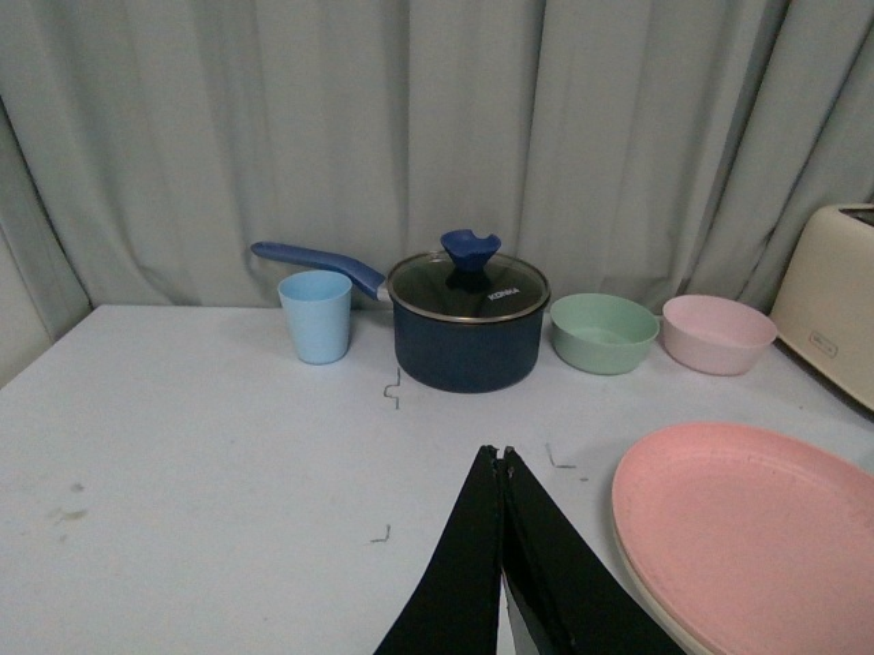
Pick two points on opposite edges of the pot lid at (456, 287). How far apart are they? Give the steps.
Real size ≈ 16.5 cm
Edge pixels: (387, 286), (548, 290)
Size in the image = sqrt((548 - 387)^2 + (290 - 286)^2) = 161 px
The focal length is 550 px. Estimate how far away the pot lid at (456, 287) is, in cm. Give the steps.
Distance = focal length * real size / size in the image = 550 * 16.5 / 161 = 56.4 cm
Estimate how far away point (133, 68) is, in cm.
52.8
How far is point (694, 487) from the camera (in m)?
0.43
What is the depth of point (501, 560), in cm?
7.8
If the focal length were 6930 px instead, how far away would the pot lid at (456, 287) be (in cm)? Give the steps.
Distance = focal length * real size / size in the image = 6930 * 16.5 / 161 = 710.2 cm
